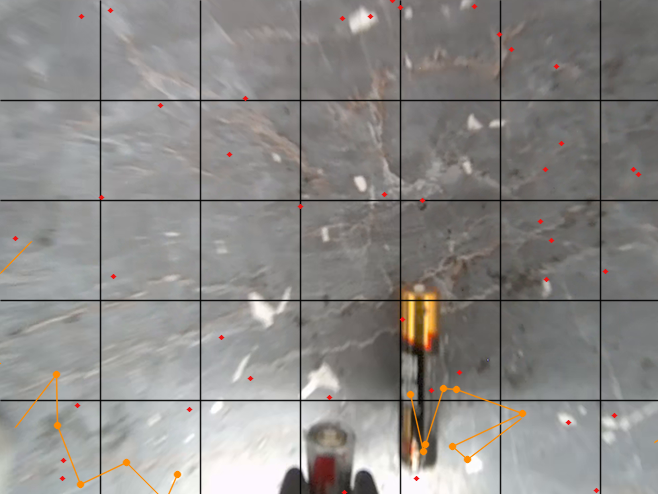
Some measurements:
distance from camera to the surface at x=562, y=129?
4.4 inches
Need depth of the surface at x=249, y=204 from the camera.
4.9 inches
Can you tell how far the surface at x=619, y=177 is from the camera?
4.3 inches
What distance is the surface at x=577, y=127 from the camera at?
4.3 inches
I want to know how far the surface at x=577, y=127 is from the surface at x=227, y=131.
3.6 inches
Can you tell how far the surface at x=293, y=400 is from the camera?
5.1 inches
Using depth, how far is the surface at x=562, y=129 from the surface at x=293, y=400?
3.9 inches
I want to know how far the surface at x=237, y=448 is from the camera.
5.2 inches
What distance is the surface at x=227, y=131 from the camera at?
4.8 inches
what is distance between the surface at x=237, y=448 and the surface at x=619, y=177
4.8 inches
